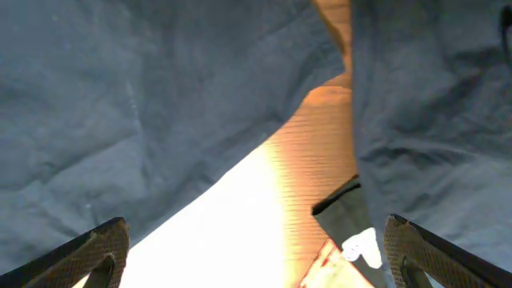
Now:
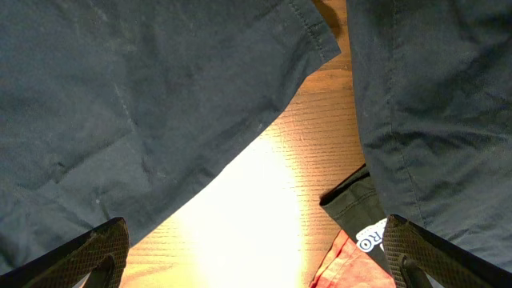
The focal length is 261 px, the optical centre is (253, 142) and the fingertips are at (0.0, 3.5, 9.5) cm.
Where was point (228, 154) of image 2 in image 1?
[229, 162]
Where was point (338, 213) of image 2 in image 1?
[328, 222]
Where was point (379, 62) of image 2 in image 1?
[378, 84]
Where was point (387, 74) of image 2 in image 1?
[384, 94]
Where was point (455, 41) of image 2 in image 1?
[438, 71]
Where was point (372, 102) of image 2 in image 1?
[369, 119]
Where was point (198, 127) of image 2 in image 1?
[202, 133]
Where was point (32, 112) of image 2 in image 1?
[23, 106]
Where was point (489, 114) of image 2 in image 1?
[465, 135]
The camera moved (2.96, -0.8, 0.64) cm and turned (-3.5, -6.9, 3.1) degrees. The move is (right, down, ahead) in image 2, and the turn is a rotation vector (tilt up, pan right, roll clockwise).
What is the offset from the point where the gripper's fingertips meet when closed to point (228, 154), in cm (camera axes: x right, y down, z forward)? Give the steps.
In image 1: (229, 162)
Lens distortion: small
Corrected for the turn = (229, 162) rotated by (3.5, 6.9, -3.1) degrees = (261, 146)
Parallax in x = 261 − 228 = 33 px
Pixels from centre = 261 − 253 = 8 px
Depth = (focal length × move right − pixels from centre × move ahead) / parallax = (261 × 2.96 − 8 × 0.64) / 33 = (772.56 − 5.12) / 33 = 767.44 / 33 = 23.3 cm
Right of the camera = (x − centre x) × depth / focal length = (228 − 253) × 23.3 / 261 = -2.2 cm
Down from the camera = (y − centre y) × depth / focal length = (154 − 142) × 23.3 / 261 = 1.1 cm
Offset = (right, down, depth) − fingertips = (-2.2, 1.1, 23.3) − (0.0, 3.5, 9.5) = (-2.2, -2.4, 13.8) cm
Would the fingertips close on that exact spot? no
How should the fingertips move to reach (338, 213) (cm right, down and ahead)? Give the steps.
In image 1: (328, 222)
Lens distortion: small
Corrected for the turn = (328, 222) rotated by (3.5, 6.9, -3.1) degrees = (366, 203)
Parallax in x = 366 − 338 = 28 px
Pixels from centre = 366 − 253 = 113 px
Depth = (focal length × move right − pixels from centre × move ahead) / parallax = (261 × 2.96 − 113 × 0.64) / 28 = (772.56 − 72.32) / 28 = 700.24 / 28 = 25.0 cm
Right of the camera = (x − centre x) × depth / focal length = (338 − 253) × 25.0 / 261 = 8.1 cm
Down from the camera = (y − centre y) × depth / focal length = (213 − 142) × 25.0 / 261 = 6.8 cm
Offset = (right, down, depth) − fingertips = (8.1, 6.8, 25.0) − (0.0, 3.5, 9.5) = (8.1, 3.3, 15.5) cm
Would the fingertips close on that exact spot? no
